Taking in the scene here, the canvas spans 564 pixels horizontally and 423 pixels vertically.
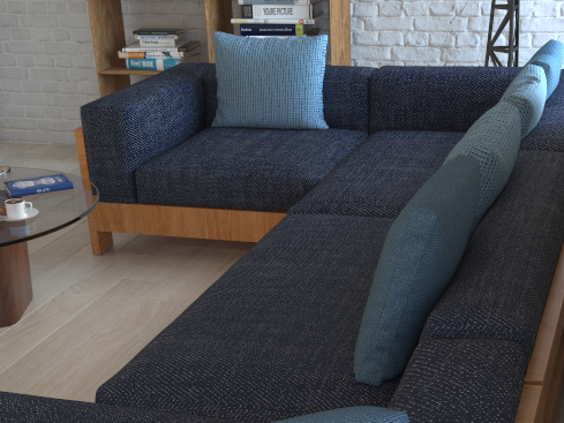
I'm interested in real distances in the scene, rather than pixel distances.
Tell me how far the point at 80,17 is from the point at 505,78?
8.99 ft

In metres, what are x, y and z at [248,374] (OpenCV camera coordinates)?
(-0.08, 0.37, 2.31)

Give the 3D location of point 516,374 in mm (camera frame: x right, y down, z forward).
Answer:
(429, 291, 1813)

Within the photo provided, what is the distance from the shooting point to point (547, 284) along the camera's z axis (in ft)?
7.54

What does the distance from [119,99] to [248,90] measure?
64 centimetres

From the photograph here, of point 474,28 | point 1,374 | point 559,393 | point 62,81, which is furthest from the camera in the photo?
point 62,81

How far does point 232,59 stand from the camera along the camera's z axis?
4705mm

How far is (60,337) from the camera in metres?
3.63

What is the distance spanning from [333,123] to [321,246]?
67.2 inches

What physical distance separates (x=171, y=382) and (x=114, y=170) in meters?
2.08

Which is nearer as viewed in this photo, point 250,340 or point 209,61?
point 250,340

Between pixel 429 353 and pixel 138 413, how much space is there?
685 mm

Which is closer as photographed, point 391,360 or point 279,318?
point 391,360

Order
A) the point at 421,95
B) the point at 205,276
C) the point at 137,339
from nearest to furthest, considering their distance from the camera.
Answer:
the point at 137,339
the point at 205,276
the point at 421,95

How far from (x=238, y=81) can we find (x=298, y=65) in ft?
0.94

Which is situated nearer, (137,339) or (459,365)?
(459,365)

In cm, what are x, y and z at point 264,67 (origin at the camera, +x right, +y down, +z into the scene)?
(-7, -61, 465)

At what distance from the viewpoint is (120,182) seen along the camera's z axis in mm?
4292

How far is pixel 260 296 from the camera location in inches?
108

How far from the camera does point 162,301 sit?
3.91 meters

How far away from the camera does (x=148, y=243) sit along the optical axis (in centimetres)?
458

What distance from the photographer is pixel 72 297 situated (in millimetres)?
3993

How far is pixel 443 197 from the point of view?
2227 mm
